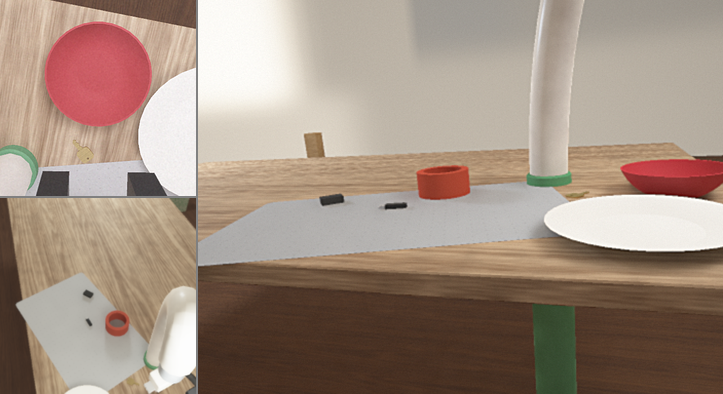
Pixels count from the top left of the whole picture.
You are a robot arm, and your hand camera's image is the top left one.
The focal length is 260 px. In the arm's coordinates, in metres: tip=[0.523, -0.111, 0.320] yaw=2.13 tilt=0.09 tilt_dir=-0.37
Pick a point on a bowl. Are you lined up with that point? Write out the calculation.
Bowl: at (98, 74)
Spot straight below the gripper: (99, 73)
Error right in the image ≈ -0.003 m
Error up in the image ≈ -0.001 m
Image right, in the arm's axes = (cos(yaw), sin(yaw)) = (cos(2.13), sin(2.13)) = (-0.531, 0.848)
Image up, in the arm's axes = (-sin(yaw), cos(yaw)) = (-0.848, -0.531)
Move = error right · image right + error up · image up = -0.003 · (-0.531, 0.848) + (-0.001) · (-0.848, -0.531) = (0.002, -0.002) m
Goal = tip + move = (0.523, -0.111) + (0.002, -0.002) = (0.525, -0.113) m
Distance to move = √(0.002² + (-0.002)²) = 0.003 m
Lined up (within 0.02 m)? 0.003 < 0.02, so yes
